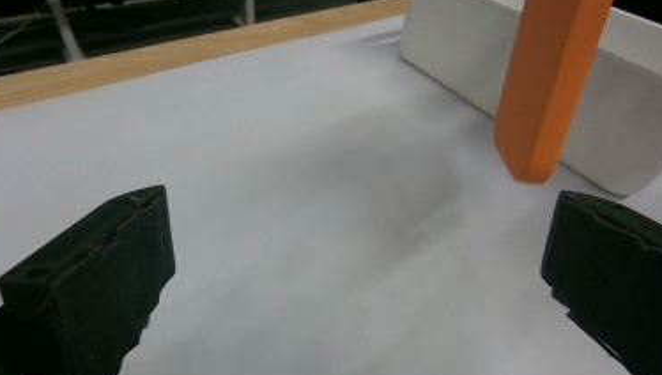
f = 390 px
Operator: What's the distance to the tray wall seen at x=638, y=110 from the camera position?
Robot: Approximately 10.4 inches.
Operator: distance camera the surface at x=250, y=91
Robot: Close to 14.0 inches.
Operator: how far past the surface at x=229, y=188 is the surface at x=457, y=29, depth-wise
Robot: 3.3 inches more distance.
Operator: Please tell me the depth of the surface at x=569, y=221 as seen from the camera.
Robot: Somewhere near 3.3 inches.
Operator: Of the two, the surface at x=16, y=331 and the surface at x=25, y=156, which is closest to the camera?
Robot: The surface at x=16, y=331 is closer to the camera.
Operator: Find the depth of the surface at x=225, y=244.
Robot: It's about 9.2 inches away.
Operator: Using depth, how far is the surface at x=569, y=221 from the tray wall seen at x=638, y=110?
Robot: That's roughly 9.7 inches.
